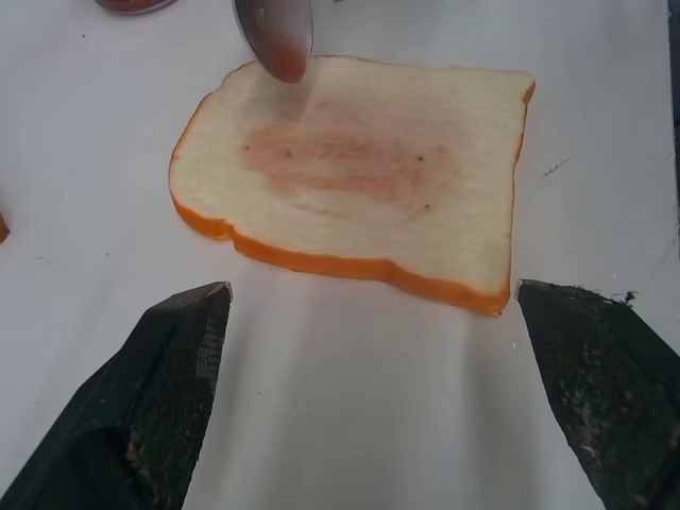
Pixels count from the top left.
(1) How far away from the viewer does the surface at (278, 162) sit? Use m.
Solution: 0.161
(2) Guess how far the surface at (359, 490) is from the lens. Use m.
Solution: 0.116
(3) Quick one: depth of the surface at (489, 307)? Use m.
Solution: 0.133
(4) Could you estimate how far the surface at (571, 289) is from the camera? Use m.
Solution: 0.088
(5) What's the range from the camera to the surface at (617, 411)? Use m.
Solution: 0.067
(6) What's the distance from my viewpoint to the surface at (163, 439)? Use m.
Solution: 0.066
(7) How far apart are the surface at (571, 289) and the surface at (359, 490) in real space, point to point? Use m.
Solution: 0.078
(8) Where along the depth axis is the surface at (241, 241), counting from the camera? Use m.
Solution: 0.151
